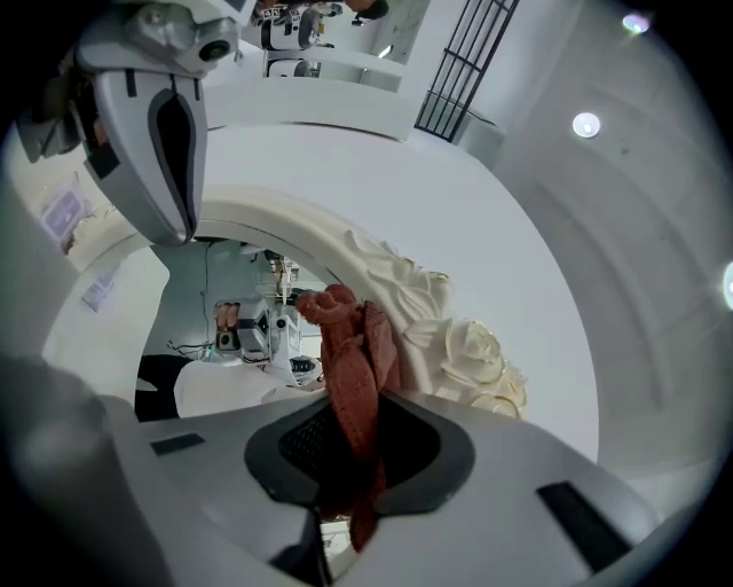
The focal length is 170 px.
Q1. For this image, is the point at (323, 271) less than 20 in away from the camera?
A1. Yes.

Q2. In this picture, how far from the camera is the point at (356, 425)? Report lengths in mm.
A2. Roughly 74 mm.

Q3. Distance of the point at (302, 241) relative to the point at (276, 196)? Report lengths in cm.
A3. Roughly 7 cm.

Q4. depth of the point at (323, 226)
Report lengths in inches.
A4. Roughly 6 in.

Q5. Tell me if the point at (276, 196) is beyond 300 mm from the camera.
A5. No.

